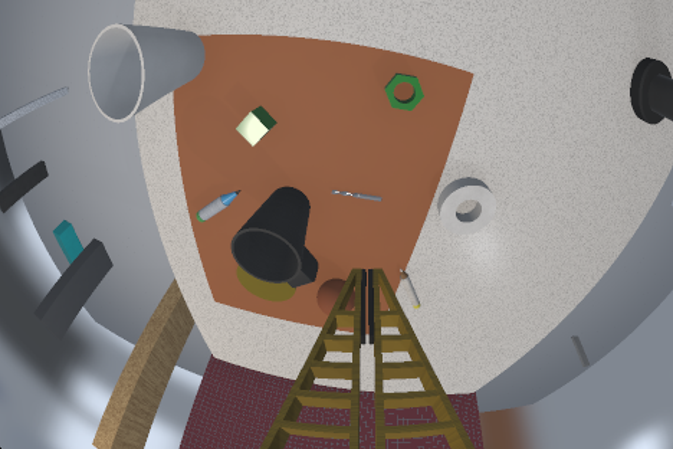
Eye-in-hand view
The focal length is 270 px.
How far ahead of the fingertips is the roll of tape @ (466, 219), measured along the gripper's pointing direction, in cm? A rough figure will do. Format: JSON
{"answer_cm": 18}
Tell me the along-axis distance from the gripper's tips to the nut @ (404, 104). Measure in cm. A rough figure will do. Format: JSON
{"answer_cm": 17}
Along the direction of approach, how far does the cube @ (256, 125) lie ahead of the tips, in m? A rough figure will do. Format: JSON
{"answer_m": 0.17}
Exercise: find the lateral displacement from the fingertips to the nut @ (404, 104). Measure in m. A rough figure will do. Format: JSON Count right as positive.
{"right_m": 0.03}
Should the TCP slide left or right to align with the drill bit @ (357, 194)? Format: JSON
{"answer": "left"}
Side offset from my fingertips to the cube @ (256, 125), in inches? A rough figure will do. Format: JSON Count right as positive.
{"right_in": -4}
